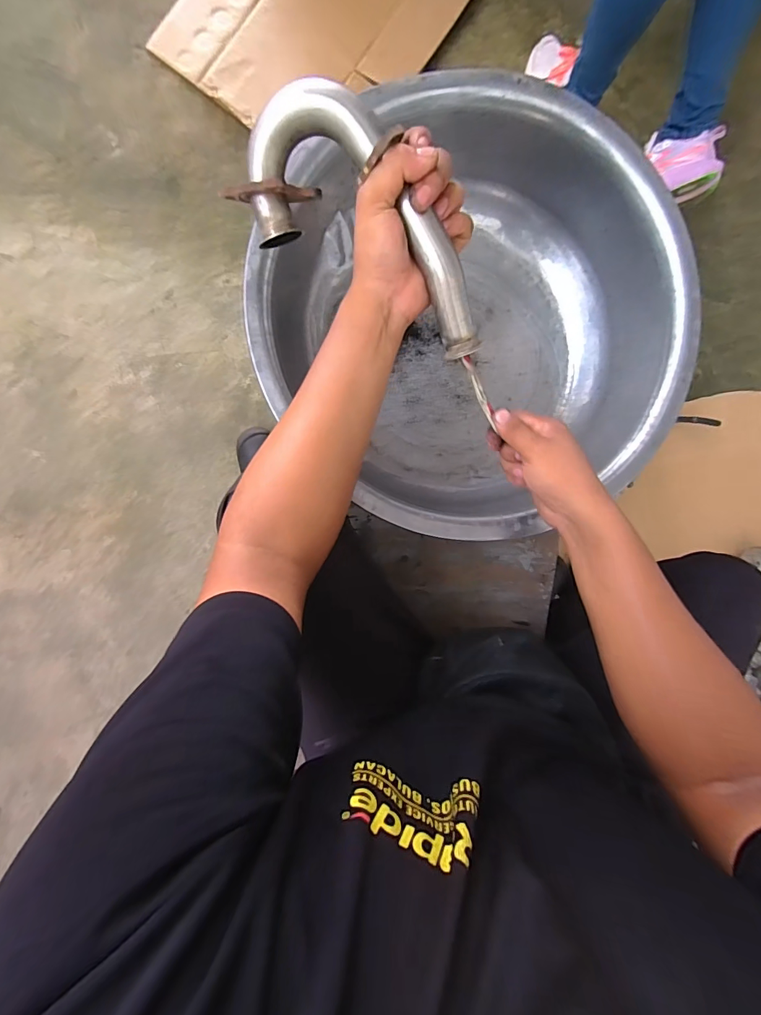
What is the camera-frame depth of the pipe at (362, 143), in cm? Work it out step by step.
Edge pixels: (242, 198), (476, 337)
Actual size across the line of sight ≈ 21.9 cm
Size in pixels = √((476 - 242)² + (337 - 198)²) = 272 px
Focal length ≈ 400 px
Distance = focal length × actual size / size in pixels = 400 × 21.9 / 272 = 32.2 cm
